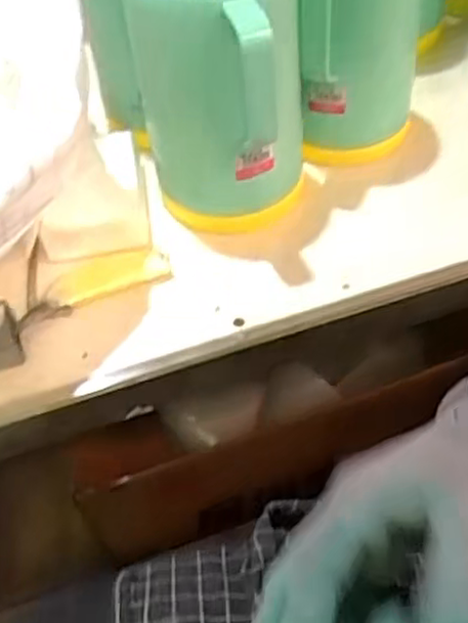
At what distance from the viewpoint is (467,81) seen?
79.8 centimetres

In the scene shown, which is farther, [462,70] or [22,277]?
[462,70]

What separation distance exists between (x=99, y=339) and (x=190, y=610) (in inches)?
10.19

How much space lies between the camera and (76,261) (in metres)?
0.65

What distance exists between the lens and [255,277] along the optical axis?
62.3cm

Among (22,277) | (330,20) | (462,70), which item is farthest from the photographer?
(462,70)

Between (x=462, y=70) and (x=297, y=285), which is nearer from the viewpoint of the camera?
(x=297, y=285)

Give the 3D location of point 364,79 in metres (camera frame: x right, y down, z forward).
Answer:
(0.117, -0.205, 0.657)

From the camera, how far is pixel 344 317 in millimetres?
609

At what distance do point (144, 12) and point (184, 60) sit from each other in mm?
140

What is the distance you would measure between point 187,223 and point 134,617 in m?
0.37

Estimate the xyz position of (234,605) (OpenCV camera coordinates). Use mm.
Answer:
(0, 166, 396)

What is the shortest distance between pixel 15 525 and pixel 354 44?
0.81 meters

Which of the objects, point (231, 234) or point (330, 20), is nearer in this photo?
point (330, 20)

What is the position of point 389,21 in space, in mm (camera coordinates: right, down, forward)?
(134, -246, 633)

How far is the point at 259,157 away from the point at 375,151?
0.15m

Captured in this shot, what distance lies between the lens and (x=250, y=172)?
2.003 ft

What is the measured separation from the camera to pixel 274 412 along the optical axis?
3.444 feet

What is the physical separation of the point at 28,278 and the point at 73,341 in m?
0.09

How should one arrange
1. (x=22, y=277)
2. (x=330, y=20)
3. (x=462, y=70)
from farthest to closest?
(x=462, y=70)
(x=22, y=277)
(x=330, y=20)

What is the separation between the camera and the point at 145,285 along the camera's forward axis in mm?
617

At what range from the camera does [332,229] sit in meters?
0.64

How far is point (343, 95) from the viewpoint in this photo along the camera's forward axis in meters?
0.66
